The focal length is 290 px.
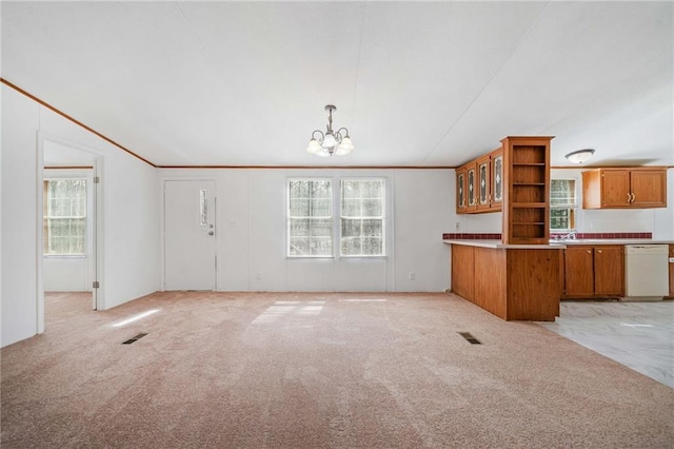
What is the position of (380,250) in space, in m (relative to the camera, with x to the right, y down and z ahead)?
(0.83, 0.49, 5.54)

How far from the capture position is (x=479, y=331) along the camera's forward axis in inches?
129

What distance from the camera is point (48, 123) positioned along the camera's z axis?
3195 millimetres

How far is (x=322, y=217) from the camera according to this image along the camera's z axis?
5.53 m

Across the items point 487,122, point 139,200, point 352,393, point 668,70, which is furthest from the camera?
point 139,200

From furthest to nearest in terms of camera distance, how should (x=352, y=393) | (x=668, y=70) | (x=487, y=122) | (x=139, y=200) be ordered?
(x=139, y=200), (x=487, y=122), (x=668, y=70), (x=352, y=393)

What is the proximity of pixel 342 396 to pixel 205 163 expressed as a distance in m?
4.75

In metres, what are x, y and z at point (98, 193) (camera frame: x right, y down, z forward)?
(-3.37, -0.44, 4.13)

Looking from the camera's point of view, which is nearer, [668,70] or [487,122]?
[668,70]

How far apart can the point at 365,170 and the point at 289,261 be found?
7.42ft

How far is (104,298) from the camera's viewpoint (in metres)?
4.11

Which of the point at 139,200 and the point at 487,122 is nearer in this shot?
the point at 487,122

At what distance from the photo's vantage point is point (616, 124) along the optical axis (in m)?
3.69

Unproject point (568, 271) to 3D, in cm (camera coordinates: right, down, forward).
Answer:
(374, 76, 473)

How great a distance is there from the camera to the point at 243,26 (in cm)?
198

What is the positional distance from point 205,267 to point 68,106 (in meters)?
3.13

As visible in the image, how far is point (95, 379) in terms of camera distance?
220 centimetres

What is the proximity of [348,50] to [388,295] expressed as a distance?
398 cm

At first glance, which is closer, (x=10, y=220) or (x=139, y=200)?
(x=10, y=220)

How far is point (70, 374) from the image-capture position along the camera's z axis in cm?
227

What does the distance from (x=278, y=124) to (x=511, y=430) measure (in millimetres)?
3492

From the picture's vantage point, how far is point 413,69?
7.99 feet

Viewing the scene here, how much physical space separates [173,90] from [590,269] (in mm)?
6303
